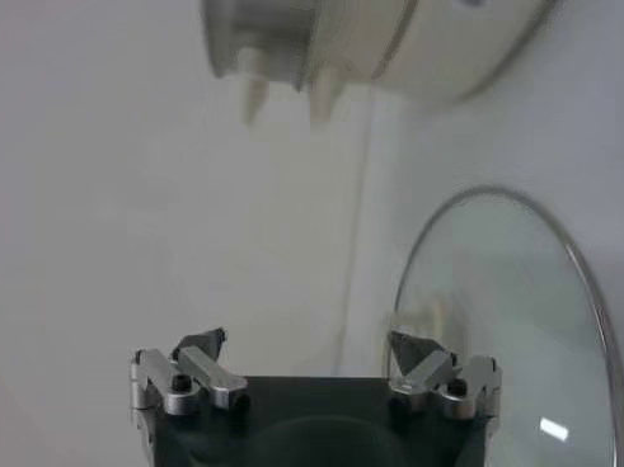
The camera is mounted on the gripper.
- is the camera less than 0.55 metres away from the surface at column 437, row 43
Return JSON.
- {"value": true}
- distance the surface at column 542, row 246 and the surface at column 177, row 65
(in metres) Return JSON.
- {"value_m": 0.580}
- Find the distance between the surface at column 617, row 122 and the camera. (in metres) Return JSON.
- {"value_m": 0.214}
- How far does the surface at column 179, row 142 lie from the point of view of this shot, in metres? Return JSON.
- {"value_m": 0.648}
- Looking at this photo, what's the depth of the surface at column 263, row 255, in metres? Return JSON.
- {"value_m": 0.675}
- Which would the camera see as farther away: the surface at column 177, row 65 or the surface at column 542, row 246? Return JSON.
- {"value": "surface at column 177, row 65"}
- Compute the depth of the surface at column 356, row 279 in camera coordinates. (in metres) Return JSON.
- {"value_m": 0.650}
